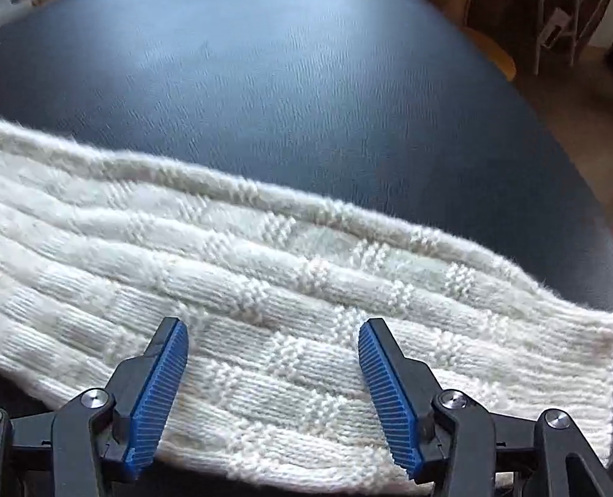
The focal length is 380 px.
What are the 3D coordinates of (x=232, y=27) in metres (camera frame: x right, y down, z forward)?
(-0.050, -0.158, 0.233)

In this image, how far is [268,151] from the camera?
0.604 feet

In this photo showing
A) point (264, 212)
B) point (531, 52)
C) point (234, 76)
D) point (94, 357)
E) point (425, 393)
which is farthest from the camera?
point (531, 52)

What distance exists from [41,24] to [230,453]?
376 mm

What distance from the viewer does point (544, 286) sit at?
0.540ft

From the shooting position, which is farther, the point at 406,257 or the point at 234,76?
the point at 234,76

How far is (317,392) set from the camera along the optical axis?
0.130 m

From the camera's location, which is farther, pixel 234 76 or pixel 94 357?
pixel 234 76

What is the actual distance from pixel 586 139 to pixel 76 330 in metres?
1.423

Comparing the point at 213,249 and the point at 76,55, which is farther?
the point at 76,55

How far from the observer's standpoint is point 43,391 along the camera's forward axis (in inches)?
4.64

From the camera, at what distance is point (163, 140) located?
18.3 cm

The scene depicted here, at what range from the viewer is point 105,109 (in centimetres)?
19.1

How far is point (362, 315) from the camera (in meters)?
0.145

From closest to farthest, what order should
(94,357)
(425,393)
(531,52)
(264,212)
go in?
(425,393) < (94,357) < (264,212) < (531,52)

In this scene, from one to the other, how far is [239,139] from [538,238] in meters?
0.169

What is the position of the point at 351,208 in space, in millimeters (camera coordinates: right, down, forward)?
(20, -17, 163)

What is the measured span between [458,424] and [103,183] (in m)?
0.177

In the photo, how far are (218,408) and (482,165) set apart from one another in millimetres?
181

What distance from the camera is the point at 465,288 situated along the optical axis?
0.152m

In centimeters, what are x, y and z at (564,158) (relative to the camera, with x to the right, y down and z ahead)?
(17.8, -5.7, 20.8)

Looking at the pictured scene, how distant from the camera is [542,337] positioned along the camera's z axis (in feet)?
0.484

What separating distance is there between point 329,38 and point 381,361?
22.0cm
